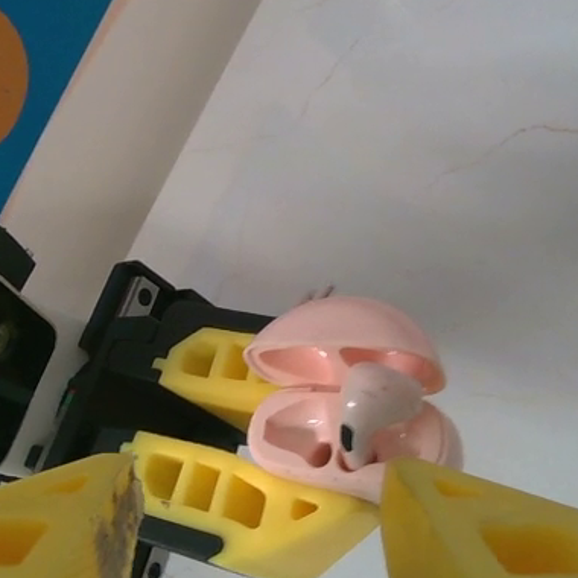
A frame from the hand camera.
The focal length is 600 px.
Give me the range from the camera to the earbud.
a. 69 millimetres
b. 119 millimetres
b
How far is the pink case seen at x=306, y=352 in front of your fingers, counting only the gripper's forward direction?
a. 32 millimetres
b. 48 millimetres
b
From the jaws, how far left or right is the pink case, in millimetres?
11 millimetres to the right
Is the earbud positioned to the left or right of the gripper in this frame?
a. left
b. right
b
